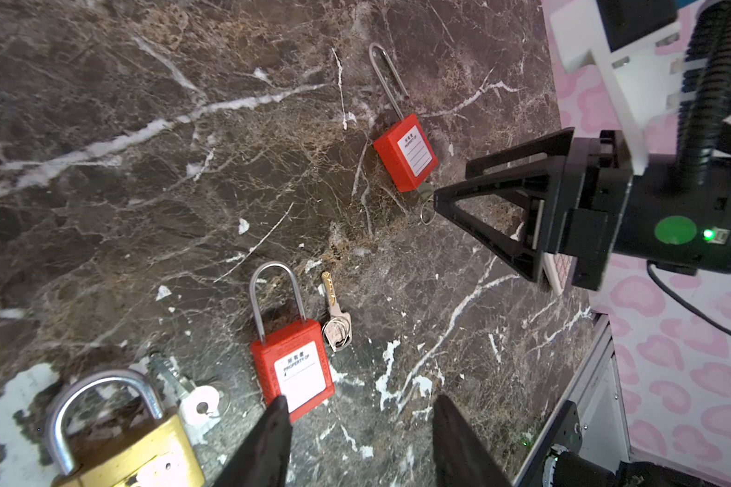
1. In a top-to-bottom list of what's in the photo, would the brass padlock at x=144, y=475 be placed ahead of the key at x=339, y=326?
No.
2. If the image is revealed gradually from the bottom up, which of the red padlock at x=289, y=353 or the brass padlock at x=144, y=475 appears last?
The red padlock.
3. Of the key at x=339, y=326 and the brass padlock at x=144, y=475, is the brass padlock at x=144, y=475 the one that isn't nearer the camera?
No.
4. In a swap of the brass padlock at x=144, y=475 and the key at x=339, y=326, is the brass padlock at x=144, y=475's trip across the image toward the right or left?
Right.
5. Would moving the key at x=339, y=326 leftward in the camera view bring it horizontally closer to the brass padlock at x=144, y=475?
Yes.
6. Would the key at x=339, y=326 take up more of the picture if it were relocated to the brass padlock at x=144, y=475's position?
Yes.
